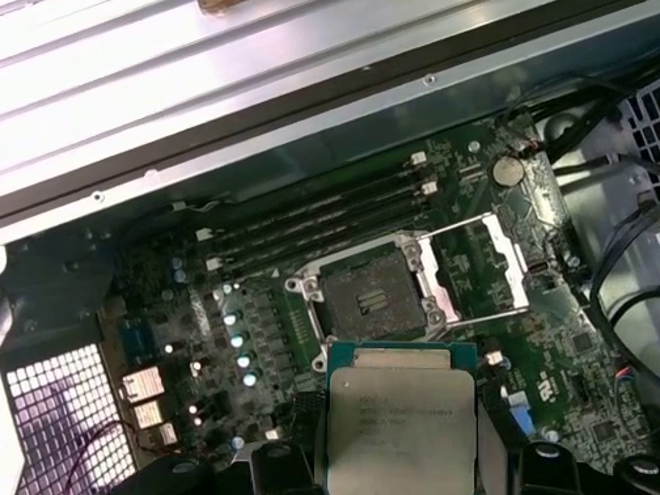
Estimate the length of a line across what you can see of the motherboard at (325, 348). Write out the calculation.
True size ≈ 29.6 cm
Edges: (129, 397), (583, 286)
Apparent size = √((583 - 129)² + (397 - 286)²) = 467 px
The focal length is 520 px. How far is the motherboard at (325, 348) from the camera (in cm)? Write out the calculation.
Distance = focal length × true size / apparent size = 520 × 29.6 / 467 = 33.0 cm
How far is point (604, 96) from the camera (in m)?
0.360
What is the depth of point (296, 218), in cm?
34.8
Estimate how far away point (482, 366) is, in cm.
32.9
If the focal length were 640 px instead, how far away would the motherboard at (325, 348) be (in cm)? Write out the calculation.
Distance = focal length × true size / apparent size = 640 × 29.6 / 467 = 40.6 cm
